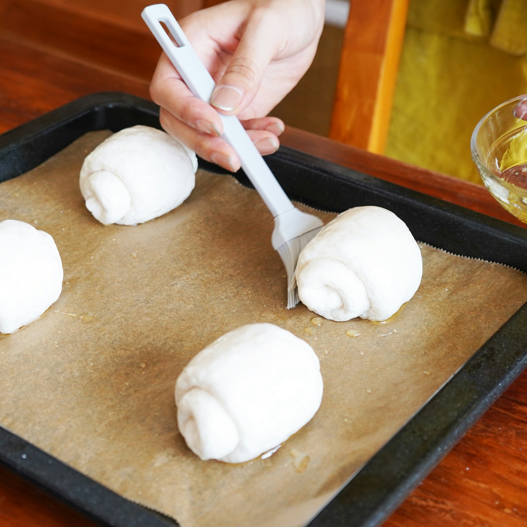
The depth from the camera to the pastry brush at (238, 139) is 63.5 cm.
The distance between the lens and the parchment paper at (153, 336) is 58.9 cm.
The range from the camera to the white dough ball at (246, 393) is 51.1 cm.
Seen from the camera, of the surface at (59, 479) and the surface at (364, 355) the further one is the surface at (364, 355).
